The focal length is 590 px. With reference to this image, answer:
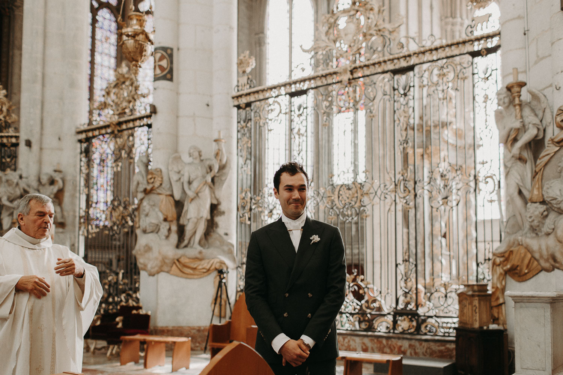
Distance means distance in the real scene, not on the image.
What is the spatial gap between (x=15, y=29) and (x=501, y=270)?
17314mm

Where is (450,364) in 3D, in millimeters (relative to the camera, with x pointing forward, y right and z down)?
(6449, 1863, 1949)

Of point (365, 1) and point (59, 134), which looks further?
point (59, 134)

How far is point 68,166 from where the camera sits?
12.1 metres

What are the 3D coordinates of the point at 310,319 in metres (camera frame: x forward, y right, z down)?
(2.92, 0.15, 0.66)

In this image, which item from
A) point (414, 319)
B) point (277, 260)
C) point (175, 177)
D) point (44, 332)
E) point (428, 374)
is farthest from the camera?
point (175, 177)

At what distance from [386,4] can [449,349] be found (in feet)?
25.9

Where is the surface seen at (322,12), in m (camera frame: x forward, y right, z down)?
(18.70, 1.31, -5.59)

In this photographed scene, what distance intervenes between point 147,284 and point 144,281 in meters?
0.11

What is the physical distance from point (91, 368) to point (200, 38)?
545 cm

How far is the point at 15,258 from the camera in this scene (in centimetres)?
388

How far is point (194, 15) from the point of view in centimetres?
986

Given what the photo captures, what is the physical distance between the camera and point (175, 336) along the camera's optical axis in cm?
905

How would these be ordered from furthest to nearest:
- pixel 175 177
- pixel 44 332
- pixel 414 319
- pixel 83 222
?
1. pixel 83 222
2. pixel 175 177
3. pixel 414 319
4. pixel 44 332

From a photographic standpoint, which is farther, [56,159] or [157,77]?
[56,159]

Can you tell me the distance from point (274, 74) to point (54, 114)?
9.04m

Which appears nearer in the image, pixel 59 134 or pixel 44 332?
pixel 44 332

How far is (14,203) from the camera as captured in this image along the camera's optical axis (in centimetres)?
1181

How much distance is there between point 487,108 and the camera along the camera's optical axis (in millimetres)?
10094

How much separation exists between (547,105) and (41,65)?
9959 millimetres

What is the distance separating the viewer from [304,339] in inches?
111

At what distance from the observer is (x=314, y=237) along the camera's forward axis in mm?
3041

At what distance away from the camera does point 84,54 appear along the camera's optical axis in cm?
1245
